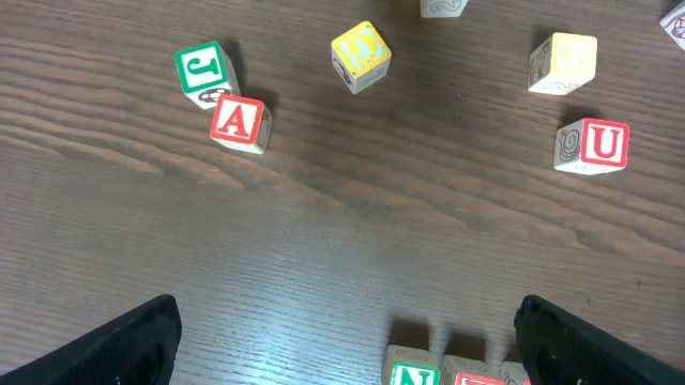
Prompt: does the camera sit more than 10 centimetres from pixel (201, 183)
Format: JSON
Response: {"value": true}

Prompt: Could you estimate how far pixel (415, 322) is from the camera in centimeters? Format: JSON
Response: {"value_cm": 24.3}

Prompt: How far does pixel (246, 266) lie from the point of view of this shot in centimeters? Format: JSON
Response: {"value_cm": 24.7}

